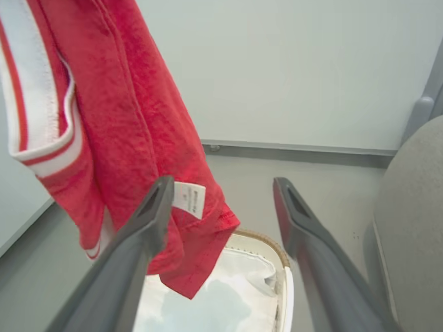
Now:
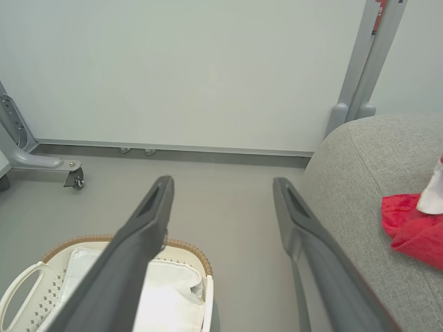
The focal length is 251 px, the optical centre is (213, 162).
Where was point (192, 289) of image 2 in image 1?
[265, 280]
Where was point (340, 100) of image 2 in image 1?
[425, 93]
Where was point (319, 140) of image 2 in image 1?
[397, 138]
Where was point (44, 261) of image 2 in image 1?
hidden
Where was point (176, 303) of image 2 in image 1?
[248, 293]
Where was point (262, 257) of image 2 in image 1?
hidden
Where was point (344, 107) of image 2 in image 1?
[430, 100]
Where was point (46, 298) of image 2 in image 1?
hidden
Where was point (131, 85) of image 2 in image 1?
[202, 83]
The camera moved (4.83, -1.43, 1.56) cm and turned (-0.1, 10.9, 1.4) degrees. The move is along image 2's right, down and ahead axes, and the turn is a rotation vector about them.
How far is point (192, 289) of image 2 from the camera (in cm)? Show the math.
Match in image 1: (265, 280)
Lens distortion: small
With the camera's turn undone = (265, 280) rotated by (0.1, -10.9, -1.4) degrees = (219, 276)
Parallax in x = 219 − 192 = 27 px
Pixels from centre = 219 − 213 = 6 px
Depth = (focal length × move right − pixels from centre × move ahead) ÷ parallax = (251 × 4.83 − 6 × 1.56) ÷ 27 = (1212.33 − 9.36) ÷ 27 = 1202.97 ÷ 27 = 44.6 cm
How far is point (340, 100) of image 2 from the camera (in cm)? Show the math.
Match in image 1: (425, 93)
Lens distortion: too large to triangulate
Estimated depth ≈ 62.9 cm
